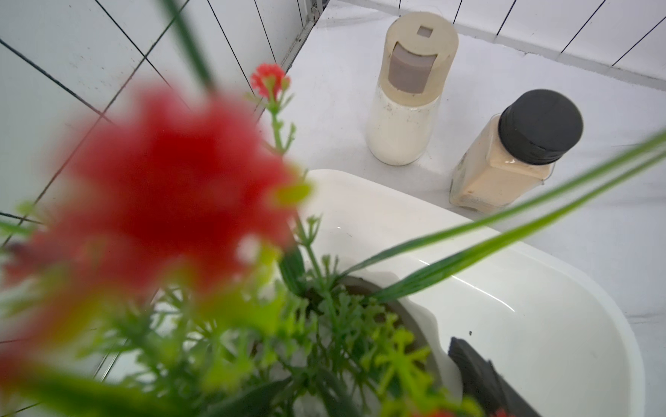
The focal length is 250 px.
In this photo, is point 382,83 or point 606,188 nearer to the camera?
point 382,83

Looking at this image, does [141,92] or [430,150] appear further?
[430,150]

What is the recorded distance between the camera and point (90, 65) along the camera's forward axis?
17.2cm

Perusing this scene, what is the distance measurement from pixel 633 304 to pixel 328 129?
0.303 meters

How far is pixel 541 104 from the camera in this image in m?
0.148

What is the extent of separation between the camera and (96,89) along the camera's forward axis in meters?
0.179

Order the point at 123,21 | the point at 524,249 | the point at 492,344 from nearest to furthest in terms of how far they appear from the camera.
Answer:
the point at 524,249
the point at 123,21
the point at 492,344

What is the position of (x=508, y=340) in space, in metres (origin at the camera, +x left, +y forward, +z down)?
(-0.142, 0.204, 0.100)

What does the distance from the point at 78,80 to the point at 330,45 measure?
244 millimetres

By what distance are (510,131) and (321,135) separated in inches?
6.79

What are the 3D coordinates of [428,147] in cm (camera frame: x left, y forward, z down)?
(-9.8, 25.9, -5.9)

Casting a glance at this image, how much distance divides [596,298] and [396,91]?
0.543 ft

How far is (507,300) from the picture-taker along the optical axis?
213mm

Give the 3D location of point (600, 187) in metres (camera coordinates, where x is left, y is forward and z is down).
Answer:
(-0.250, 0.235, -0.019)

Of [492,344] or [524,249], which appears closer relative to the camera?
[524,249]

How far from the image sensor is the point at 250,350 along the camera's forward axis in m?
0.079

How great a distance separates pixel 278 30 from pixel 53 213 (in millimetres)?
283

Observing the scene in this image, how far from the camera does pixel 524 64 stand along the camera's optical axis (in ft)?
0.923

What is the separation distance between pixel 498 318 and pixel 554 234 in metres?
0.090

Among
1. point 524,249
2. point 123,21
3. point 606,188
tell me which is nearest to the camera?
point 524,249

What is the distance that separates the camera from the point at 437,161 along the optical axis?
0.832 ft

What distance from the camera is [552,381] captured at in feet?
0.632

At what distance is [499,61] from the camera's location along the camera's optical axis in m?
0.285
